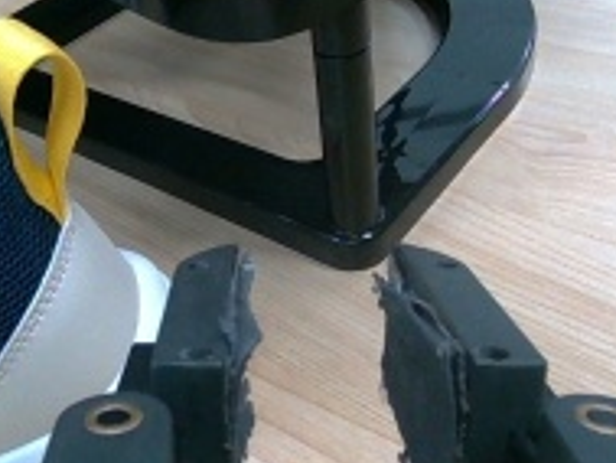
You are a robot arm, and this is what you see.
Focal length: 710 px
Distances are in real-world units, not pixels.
Q: Distance, the spot at pixel (158, 200) to the spot at pixel (298, 109)?
A: 0.075m
Q: Between the spot at pixel (350, 34) and the spot at pixel (298, 109), which is further from where the shot was taken?
A: the spot at pixel (298, 109)
Q: Next: the spot at pixel (180, 145) or the spot at pixel (73, 73), which is closer to the camera?
A: the spot at pixel (73, 73)
Q: Answer this for the image: the spot at pixel (298, 187) closer to the camera than the spot at pixel (60, 132)?
A: no
